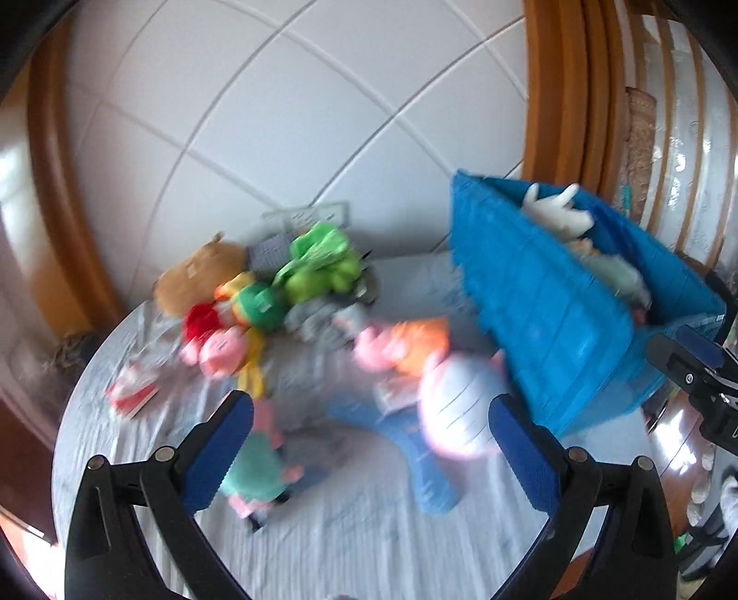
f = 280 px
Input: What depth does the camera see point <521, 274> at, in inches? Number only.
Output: 13.8
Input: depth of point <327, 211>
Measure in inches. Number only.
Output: 31.2
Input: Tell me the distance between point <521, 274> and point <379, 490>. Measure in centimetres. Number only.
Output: 36.8
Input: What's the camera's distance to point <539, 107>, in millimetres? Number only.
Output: 572
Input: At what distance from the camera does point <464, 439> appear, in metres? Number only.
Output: 0.333
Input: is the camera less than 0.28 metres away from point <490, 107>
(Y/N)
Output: N
